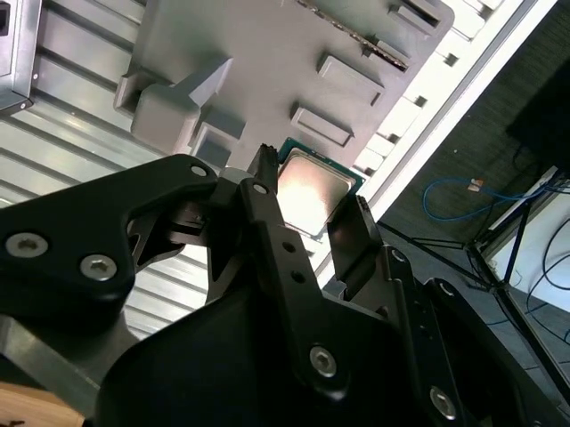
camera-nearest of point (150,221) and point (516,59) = point (150,221)
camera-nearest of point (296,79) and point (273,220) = point (273,220)
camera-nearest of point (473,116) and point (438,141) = point (438,141)
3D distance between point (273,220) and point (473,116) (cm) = 127.7
